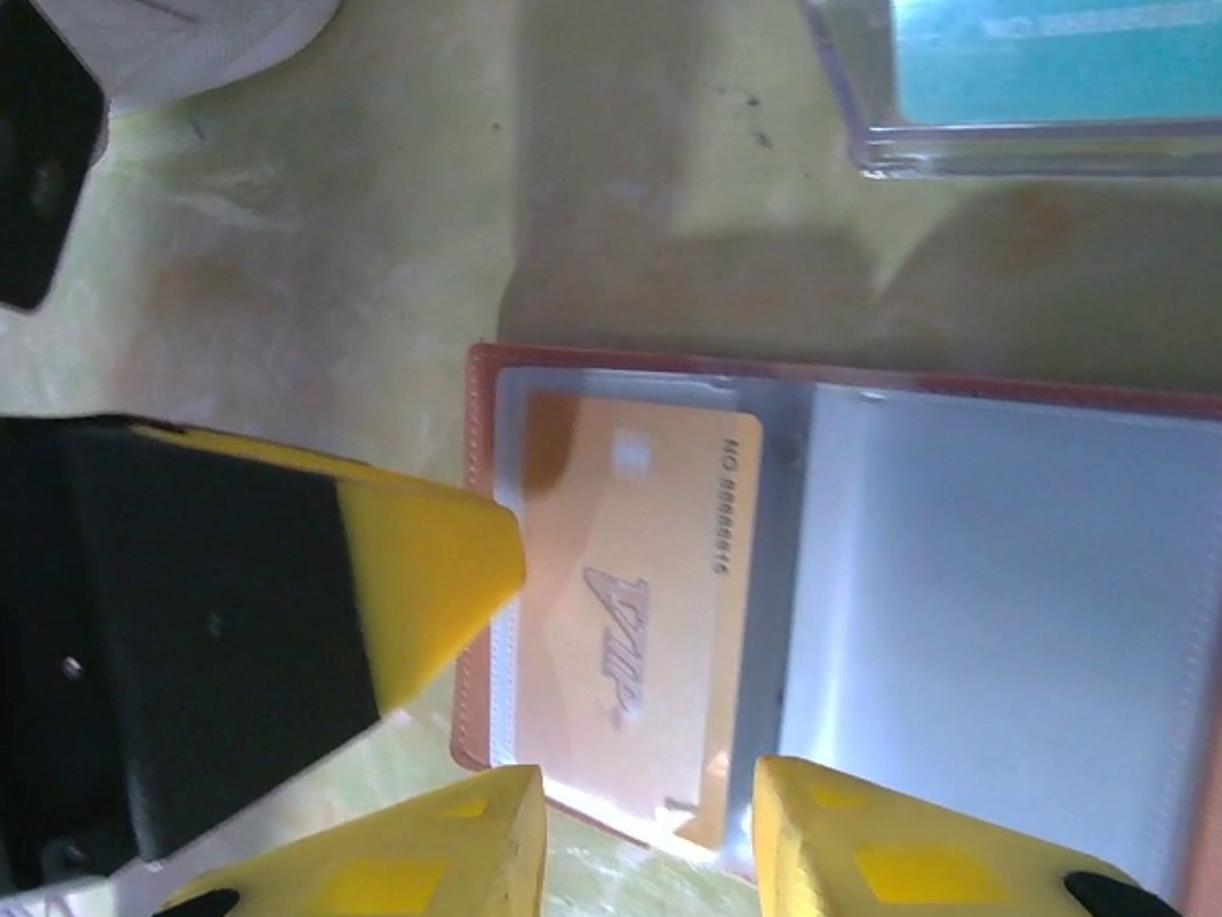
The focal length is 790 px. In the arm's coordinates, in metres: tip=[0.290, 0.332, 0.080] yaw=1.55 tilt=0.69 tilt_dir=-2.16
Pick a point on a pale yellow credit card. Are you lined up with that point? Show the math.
Pale yellow credit card: pixel (639, 499)
Spot straight below the gripper: (819, 678)
Error right in the image ≈ -0.037 m
Error up in the image ≈ 0.029 m
Image right, in the arm's axes = (cos(yaw), sin(yaw)) = (cos(1.55), sin(1.55)) = (0.021, 1.000)
Image up, in the arm's axes = (-sin(yaw), cos(yaw)) = (-1.000, 0.021)
Move = error right · image right + error up · image up = -0.037 · (0.021, 1.000) + 0.029 · (-1.000, 0.021) = (-0.030, -0.036) m
New position = tip + move = (0.290, 0.332) + (-0.030, -0.036) = (0.260, 0.296) m
Distance to move = √((-0.030)² + (-0.036)²) = 0.047 m
Lined up (within 0.02 m)? 0.047 ≥ 0.02, so no
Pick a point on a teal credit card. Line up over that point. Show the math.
Teal credit card: pixel (979, 62)
Spot straight below the gripper: (819, 678)
Error right in the image ≈ 0.025 m
Error up in the image ≈ 0.093 m
Image right, in the arm's axes = (cos(yaw), sin(yaw)) = (cos(1.55), sin(1.55)) = (0.021, 1.000)
Image up, in the arm's axes = (-sin(yaw), cos(yaw)) = (-1.000, 0.021)
Move = error right · image right + error up · image up = 0.025 · (0.021, 1.000) + 0.093 · (-1.000, 0.021) = (-0.092, 0.027) m
New position = tip + move = (0.290, 0.332) + (-0.092, 0.027) = (0.198, 0.359) m
Distance to move = √((-0.092)² + 0.027²) = 0.096 m
Lined up before the move (within 0.02 m)? 0.096 ≥ 0.02, so no
